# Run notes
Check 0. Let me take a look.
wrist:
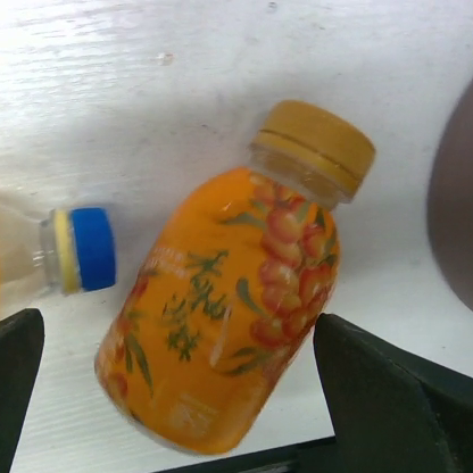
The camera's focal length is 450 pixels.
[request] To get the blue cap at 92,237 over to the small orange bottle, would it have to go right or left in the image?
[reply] Right
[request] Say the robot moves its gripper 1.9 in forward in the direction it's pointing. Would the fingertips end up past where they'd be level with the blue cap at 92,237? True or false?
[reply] True
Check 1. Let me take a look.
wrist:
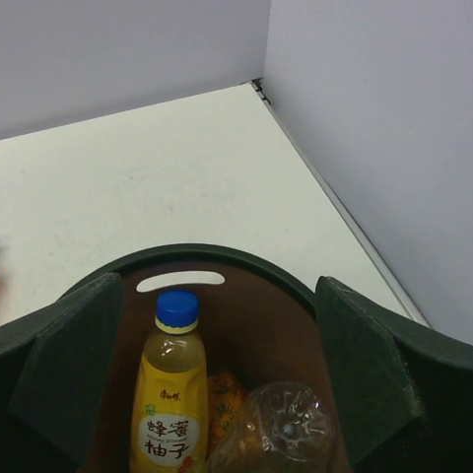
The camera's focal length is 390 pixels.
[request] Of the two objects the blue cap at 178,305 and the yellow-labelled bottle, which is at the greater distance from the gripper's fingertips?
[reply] The yellow-labelled bottle
